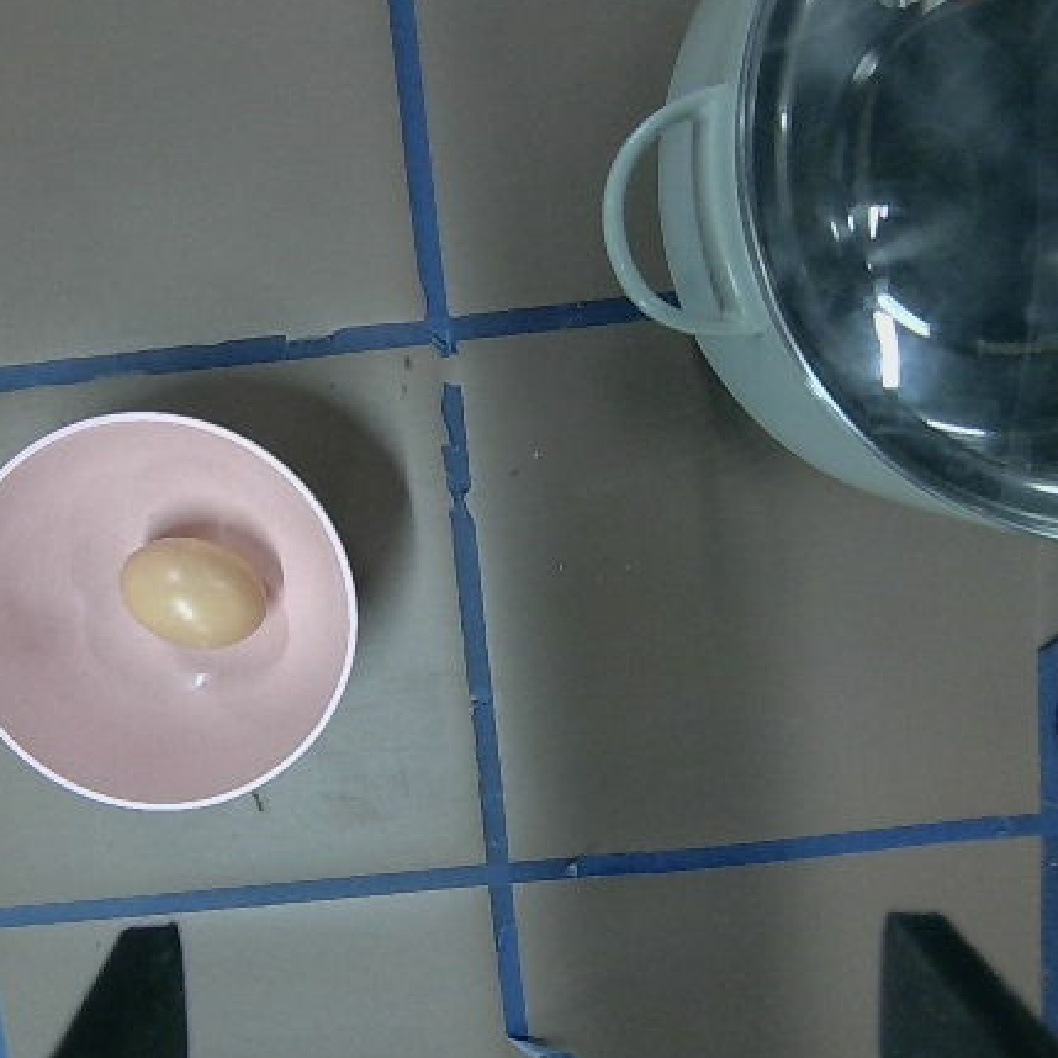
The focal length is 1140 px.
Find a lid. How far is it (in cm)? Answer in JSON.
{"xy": [985, 260], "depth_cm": 32.3}
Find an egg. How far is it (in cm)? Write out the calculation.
Position in the image: (191, 588)
Opposite edges: (122, 593), (265, 593)
Apparent size = 265 - 122 = 143 px
Real size ≈ 5.7 cm
Depth = focal length · real size / apparent size = 1140 · 5.7 / 143 = 45.4 cm
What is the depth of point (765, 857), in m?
0.498
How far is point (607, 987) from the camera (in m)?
0.513
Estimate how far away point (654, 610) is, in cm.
48.0
